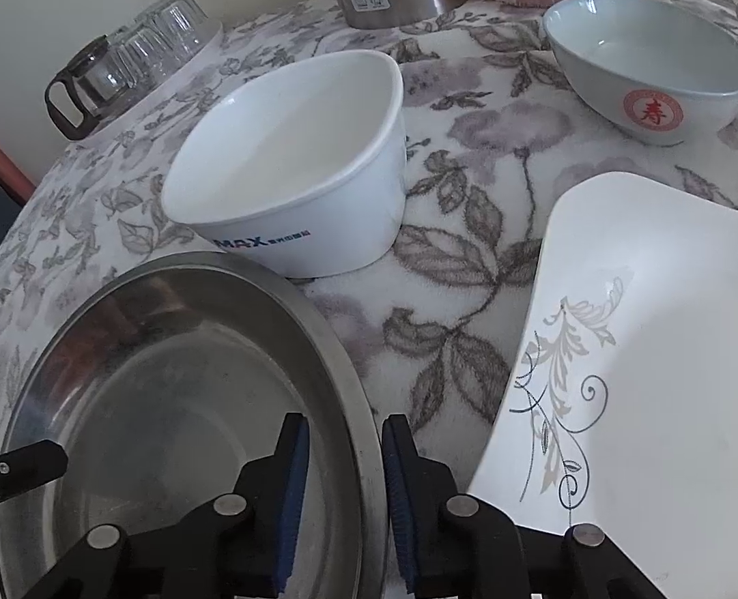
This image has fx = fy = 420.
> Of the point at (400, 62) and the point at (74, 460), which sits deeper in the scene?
The point at (400, 62)
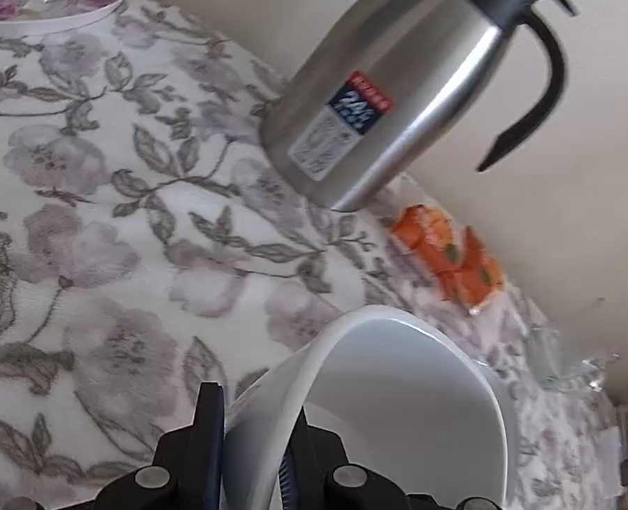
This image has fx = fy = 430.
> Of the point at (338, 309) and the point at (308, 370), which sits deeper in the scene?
The point at (338, 309)
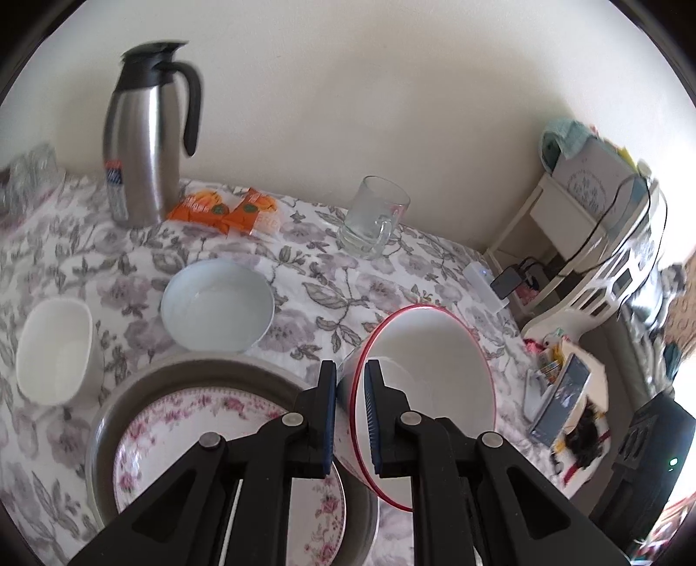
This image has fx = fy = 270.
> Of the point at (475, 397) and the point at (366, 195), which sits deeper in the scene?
The point at (366, 195)
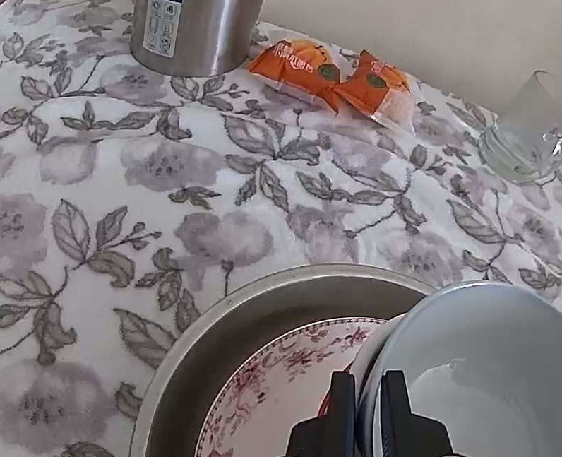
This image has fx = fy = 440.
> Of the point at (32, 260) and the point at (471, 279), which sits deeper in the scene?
The point at (471, 279)
